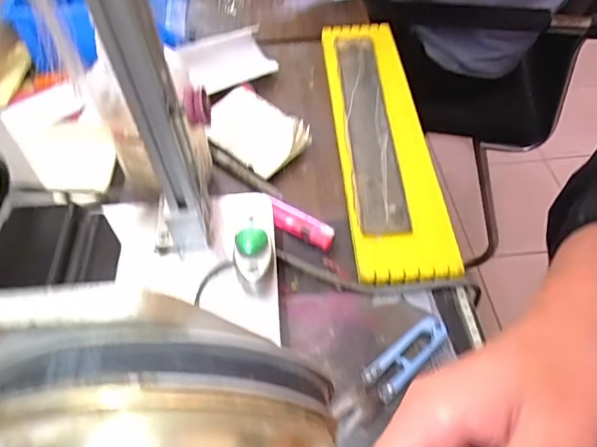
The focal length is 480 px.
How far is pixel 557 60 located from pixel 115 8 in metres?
0.715

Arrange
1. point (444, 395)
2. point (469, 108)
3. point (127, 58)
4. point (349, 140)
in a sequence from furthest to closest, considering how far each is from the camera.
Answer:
point (469, 108)
point (349, 140)
point (127, 58)
point (444, 395)

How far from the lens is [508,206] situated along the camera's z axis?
1549mm

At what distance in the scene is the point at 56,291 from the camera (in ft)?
0.458

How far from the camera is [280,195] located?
43.1cm

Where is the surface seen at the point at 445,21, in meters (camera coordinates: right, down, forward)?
(0.210, -0.290, 0.692)

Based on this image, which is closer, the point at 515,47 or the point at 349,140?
the point at 349,140

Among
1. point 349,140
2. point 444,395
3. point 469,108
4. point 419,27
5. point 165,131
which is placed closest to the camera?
point 444,395

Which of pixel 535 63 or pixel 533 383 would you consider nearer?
pixel 533 383

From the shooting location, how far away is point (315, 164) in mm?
467

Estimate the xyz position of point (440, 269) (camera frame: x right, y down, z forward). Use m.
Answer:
(0.110, 0.036, 0.375)

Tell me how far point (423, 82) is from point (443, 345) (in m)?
0.551

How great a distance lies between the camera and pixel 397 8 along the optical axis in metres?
0.697

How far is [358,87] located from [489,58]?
378 millimetres

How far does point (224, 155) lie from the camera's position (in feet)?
1.500

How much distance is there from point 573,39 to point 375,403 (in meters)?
0.637

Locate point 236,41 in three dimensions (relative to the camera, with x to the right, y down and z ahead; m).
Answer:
(-0.067, -0.198, 0.526)

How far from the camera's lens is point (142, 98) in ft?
0.897

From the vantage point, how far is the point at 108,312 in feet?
0.444

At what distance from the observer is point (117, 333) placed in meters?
0.134

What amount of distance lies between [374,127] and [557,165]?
1155 millimetres

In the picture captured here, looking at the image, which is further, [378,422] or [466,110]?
[466,110]

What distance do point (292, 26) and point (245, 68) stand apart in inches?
4.37
